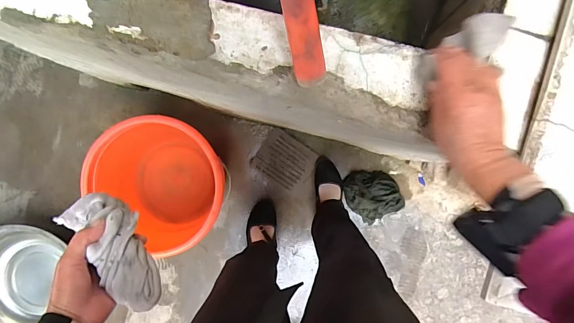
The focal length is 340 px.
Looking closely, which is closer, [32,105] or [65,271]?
[65,271]

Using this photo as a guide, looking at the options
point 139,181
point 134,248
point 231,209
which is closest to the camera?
point 134,248

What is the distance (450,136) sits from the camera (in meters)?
0.33

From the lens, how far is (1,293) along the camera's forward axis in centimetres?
107.4

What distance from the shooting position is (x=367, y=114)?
1.300 ft

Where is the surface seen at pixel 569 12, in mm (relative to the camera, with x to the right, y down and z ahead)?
(306, -161, 370)

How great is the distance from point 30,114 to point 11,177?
22.0 centimetres

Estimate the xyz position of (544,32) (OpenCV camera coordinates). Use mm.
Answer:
(291, -146, 387)

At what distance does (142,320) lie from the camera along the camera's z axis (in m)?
1.12

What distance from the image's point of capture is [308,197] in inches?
43.58

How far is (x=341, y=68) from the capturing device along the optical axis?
0.40 metres

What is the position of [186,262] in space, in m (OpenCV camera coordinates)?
(-0.324, 0.326, 1.102)

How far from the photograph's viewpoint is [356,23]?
669 millimetres

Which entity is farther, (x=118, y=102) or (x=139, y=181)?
(x=118, y=102)

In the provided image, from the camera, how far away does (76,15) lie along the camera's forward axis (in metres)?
0.40

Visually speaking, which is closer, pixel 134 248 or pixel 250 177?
pixel 134 248

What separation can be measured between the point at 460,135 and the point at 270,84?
0.21 meters

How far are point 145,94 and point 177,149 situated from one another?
0.27 m

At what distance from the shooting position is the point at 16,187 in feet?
3.76

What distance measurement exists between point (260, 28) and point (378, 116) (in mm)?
170

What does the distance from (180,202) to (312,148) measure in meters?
0.44

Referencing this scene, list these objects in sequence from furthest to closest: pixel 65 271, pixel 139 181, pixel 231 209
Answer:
pixel 231 209 → pixel 139 181 → pixel 65 271

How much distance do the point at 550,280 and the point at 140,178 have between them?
966mm
